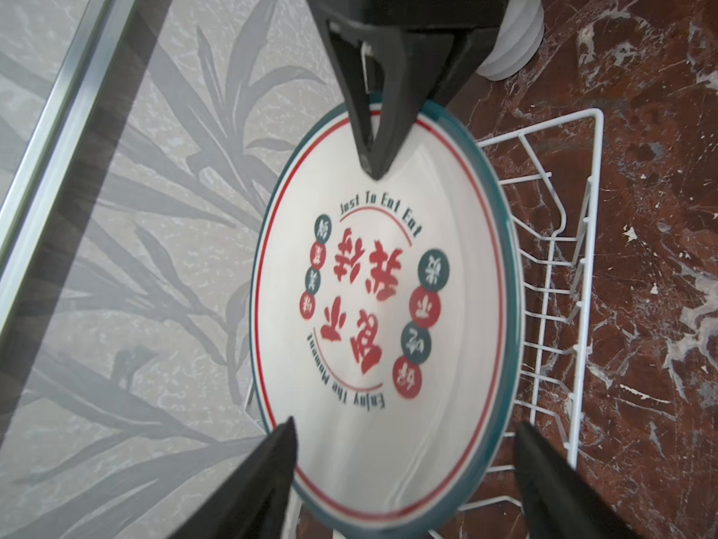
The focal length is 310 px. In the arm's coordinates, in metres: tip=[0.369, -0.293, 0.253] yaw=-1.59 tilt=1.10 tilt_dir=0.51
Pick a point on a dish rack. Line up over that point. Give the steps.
Dish rack: at (562, 269)
Going straight down, the gripper lands at: (456, 436)
Error right in the picture ≈ -0.010 m (measured in the arm's xy plane; from this camera angle, the point appears right of the landing spot)
Error up in the picture ≈ 0.129 m
Picture right, in the arm's axes = (cos(yaw), sin(yaw)) = (cos(-1.59), sin(-1.59)) = (-0.019, -1.000)
Picture up, in the arm's axes = (-sin(yaw), cos(yaw)) = (1.000, -0.019)
Move = error right · picture right + error up · picture up = -0.010 · (-0.019, -1.000) + 0.129 · (1.000, -0.019) = (0.129, 0.008) m
Goal = tip + move = (0.369, -0.293) + (0.129, 0.008) = (0.498, -0.285) m
Distance to move = √(0.129² + 0.008²) = 0.129 m
Already lined up (within 0.02 m)? 0.129 ≥ 0.02, so no
